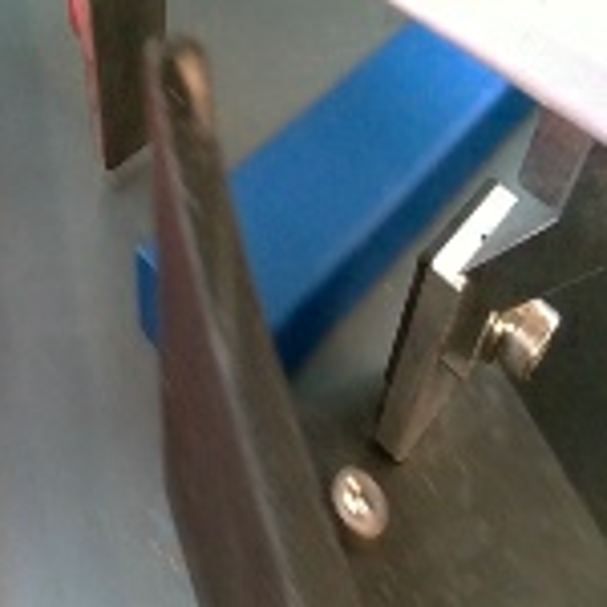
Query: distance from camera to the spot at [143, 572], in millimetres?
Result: 117 millimetres
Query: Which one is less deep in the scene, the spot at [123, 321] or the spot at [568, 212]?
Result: The spot at [568, 212]
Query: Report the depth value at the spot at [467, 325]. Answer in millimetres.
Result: 112 millimetres
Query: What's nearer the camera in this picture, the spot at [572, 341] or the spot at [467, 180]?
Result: The spot at [572, 341]
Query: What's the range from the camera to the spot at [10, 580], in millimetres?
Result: 111 millimetres
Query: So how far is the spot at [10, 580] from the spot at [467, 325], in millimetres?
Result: 90 millimetres
